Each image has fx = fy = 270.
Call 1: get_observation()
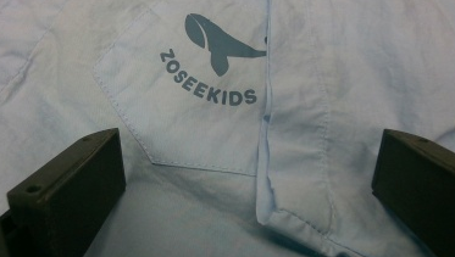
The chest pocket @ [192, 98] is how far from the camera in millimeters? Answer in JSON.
{"value_mm": 111}

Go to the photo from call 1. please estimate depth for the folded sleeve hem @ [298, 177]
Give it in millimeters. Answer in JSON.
{"value_mm": 85}

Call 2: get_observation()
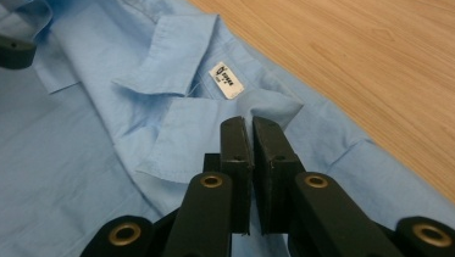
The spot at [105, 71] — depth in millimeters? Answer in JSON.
{"value_mm": 199}

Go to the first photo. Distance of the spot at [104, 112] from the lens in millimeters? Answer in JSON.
{"value_mm": 104}

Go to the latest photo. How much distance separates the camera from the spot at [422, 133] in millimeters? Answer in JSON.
{"value_mm": 193}

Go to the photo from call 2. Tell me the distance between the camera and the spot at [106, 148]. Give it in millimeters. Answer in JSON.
{"value_mm": 180}

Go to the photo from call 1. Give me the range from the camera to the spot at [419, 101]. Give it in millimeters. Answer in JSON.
{"value_mm": 95}

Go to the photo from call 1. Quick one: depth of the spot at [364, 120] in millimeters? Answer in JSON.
{"value_mm": 92}

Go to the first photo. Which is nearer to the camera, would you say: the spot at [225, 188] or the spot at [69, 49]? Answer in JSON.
{"value": "spot at [225, 188]"}

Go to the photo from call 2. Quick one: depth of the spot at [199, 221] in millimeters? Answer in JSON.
{"value_mm": 56}

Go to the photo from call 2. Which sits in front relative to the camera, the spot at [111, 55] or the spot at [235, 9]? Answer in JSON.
{"value": "spot at [111, 55]"}

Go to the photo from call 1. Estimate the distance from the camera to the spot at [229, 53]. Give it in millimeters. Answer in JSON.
{"value_mm": 119}

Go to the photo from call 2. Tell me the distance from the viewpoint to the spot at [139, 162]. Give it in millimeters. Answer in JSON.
{"value_mm": 165}

